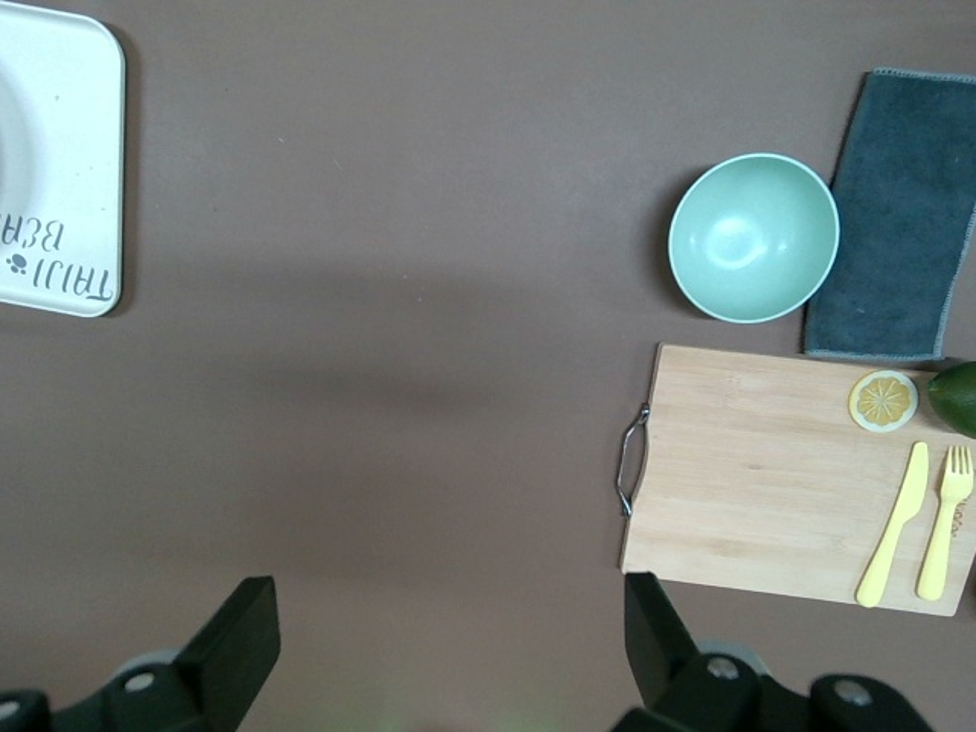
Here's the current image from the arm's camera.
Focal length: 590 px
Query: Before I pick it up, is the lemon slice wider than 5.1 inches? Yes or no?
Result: No
